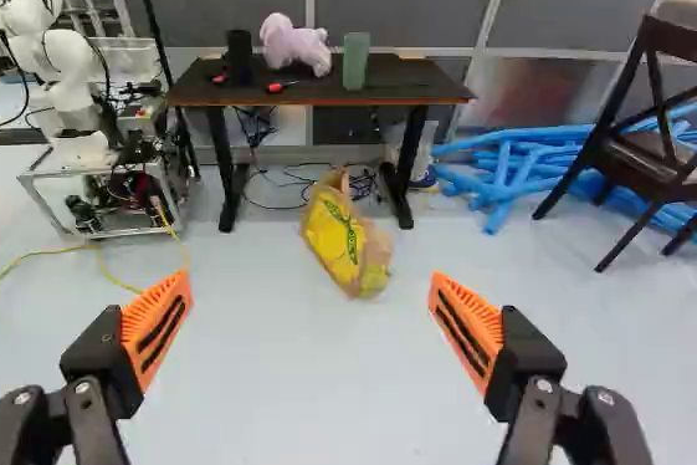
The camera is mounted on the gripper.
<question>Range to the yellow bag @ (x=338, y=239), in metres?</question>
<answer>1.195 m</answer>
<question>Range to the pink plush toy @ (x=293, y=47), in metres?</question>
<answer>1.123 m</answer>
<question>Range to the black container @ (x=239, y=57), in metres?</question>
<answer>1.025 m</answer>
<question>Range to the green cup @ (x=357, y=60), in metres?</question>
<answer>0.994 m</answer>
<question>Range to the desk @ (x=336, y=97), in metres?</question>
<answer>1.017 m</answer>
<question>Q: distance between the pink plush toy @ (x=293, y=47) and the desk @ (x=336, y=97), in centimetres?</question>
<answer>29.5 cm</answer>
